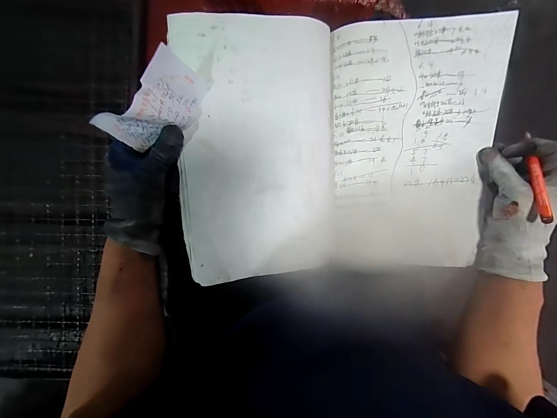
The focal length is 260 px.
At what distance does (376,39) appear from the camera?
1.019 ft

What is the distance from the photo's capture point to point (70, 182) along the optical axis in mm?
651

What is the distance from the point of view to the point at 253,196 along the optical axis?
1.024 feet

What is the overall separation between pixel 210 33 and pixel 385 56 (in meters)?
0.20

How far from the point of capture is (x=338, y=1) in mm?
520

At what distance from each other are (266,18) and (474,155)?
0.959ft

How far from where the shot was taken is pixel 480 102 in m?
0.31

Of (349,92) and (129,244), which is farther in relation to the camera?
(349,92)

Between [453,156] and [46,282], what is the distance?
0.96 m

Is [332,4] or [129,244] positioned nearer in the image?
[129,244]

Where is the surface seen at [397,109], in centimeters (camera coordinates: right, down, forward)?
(14.5, -12.2, 32.3)

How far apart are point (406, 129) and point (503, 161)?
10.9 centimetres

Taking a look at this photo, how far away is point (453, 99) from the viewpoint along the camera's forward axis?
312mm

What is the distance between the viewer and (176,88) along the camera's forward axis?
0.26 metres

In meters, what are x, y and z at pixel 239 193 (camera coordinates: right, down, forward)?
(-0.046, -0.018, 0.307)

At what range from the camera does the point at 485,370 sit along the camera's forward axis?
0.981ft

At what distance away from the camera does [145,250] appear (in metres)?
0.29

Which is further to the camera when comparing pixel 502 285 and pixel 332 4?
pixel 332 4

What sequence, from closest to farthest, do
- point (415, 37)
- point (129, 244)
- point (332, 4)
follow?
point (129, 244), point (415, 37), point (332, 4)

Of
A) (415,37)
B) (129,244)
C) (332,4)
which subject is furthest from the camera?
(332,4)

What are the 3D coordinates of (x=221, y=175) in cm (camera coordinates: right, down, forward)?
(-6.4, -3.8, 29.8)

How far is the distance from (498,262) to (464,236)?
0.05 metres

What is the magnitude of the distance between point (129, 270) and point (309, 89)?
0.29 m
